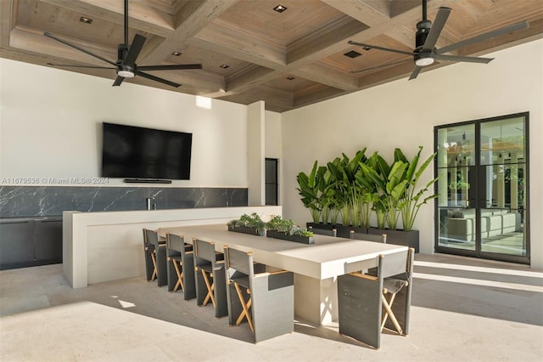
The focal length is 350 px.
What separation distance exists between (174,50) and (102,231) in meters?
2.94

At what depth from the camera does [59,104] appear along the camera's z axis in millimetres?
5969

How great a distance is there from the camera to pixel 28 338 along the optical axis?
9.06 feet

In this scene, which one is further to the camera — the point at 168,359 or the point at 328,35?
the point at 328,35

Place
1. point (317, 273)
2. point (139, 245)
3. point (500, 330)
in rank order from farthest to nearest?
1. point (139, 245)
2. point (500, 330)
3. point (317, 273)

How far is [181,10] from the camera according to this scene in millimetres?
4539

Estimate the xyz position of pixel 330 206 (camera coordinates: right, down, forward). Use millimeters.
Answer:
(1342, 570, 7992)

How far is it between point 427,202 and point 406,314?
417 cm

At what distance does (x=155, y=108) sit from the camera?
7.02 metres

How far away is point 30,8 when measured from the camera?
4.62 m

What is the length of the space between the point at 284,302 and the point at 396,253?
0.95m

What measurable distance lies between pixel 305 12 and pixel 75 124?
4.29 metres

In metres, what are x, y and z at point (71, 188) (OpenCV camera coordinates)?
(-3.43, 0.12, 6.04)

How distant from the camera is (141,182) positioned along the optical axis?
678 cm

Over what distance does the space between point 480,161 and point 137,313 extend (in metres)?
5.61

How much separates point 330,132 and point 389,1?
4042mm

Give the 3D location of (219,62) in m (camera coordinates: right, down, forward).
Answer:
(-0.98, -2.23, 6.62)

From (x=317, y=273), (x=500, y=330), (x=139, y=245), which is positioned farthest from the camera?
(x=139, y=245)

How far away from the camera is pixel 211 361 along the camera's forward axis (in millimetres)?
2369

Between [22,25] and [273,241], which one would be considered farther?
[22,25]

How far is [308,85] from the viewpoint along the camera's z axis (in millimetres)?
8172

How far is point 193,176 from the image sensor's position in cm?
758

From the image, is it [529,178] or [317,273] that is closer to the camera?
[317,273]
